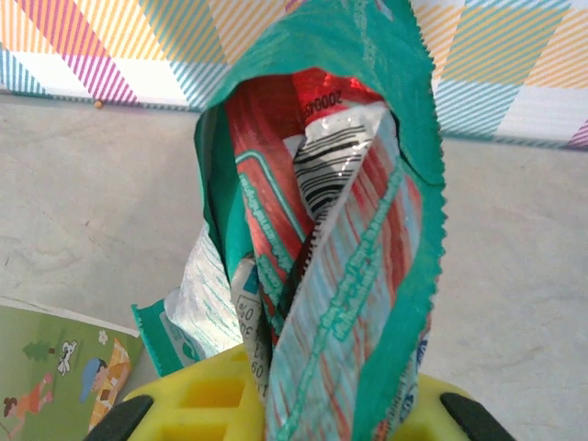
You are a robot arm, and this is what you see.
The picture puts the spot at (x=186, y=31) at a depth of 434mm.
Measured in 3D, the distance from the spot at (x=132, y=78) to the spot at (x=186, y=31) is 145mm.
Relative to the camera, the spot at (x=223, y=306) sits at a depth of 108mm.
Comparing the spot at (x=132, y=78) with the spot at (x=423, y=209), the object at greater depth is the spot at (x=132, y=78).
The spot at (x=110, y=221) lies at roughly 480mm from the camera.
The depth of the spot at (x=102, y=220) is 483mm.
